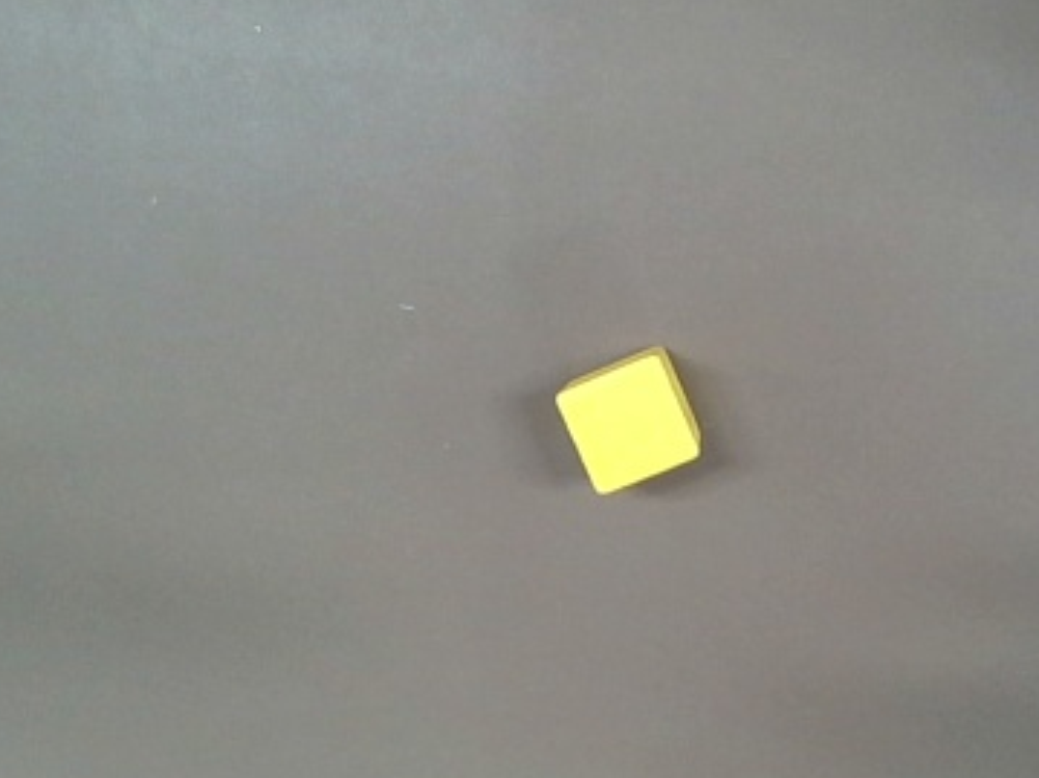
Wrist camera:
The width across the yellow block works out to 51mm.
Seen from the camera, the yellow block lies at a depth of 491mm.
